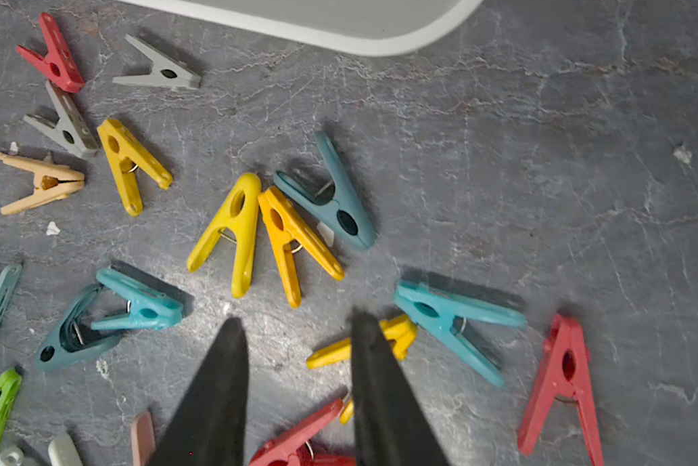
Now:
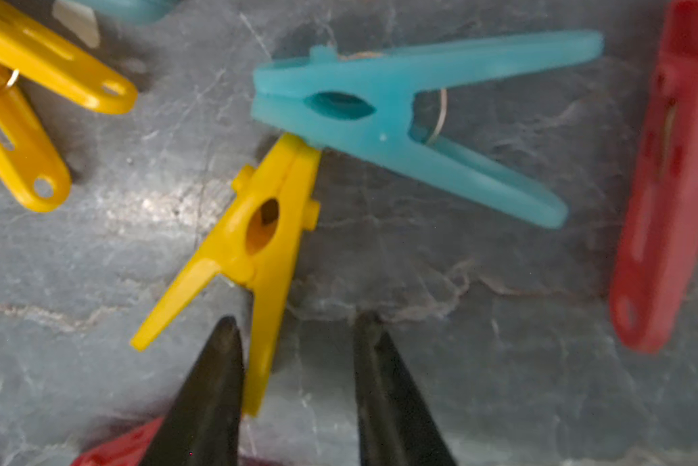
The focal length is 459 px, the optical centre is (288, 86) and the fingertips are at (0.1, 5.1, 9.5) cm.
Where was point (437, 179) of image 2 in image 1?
[457, 351]
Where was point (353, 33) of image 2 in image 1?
[436, 281]
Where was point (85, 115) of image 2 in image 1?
[318, 272]
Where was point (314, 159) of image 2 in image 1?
[410, 326]
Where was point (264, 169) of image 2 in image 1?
[389, 324]
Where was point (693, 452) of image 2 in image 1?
out of view
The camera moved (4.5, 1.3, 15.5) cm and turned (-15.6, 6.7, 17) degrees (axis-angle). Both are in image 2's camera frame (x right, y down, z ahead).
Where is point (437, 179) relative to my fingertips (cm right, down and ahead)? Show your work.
In image 1: (457, 351)
Lens distortion: small, but non-square pixels can throw off triangulation
Depth by eye ≈ 7.6 cm
Right of the camera = (x - centre x) × depth / focal length = (437 - 288) × 7.6 / 459 = 2.5 cm
Down from the camera = (y - centre y) × depth / focal length = (179 - 86) × 7.6 / 459 = 1.5 cm
From the fingertips = (right, down, depth) - fingertips = (2.5, 1.5, 7.6) - (0.1, 5.1, 9.5) = (2.4, -3.6, -1.9) cm
Is that point where the fingertips would close? no
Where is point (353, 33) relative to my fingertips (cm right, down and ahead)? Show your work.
In image 1: (436, 281)
Lens distortion: small, but non-square pixels can throw off triangulation
Depth by eye ≈ 8.4 cm
Right of the camera = (x - centre x) × depth / focal length = (353 - 288) × 8.4 / 459 = 1.2 cm
Down from the camera = (y - centre y) × depth / focal length = (33 - 86) × 8.4 / 459 = -1.0 cm
From the fingertips = (right, down, depth) - fingertips = (1.2, -1.0, 8.4) - (0.1, 5.1, 9.5) = (1.1, -6.1, -1.1) cm
Is that point where the fingertips would close? no
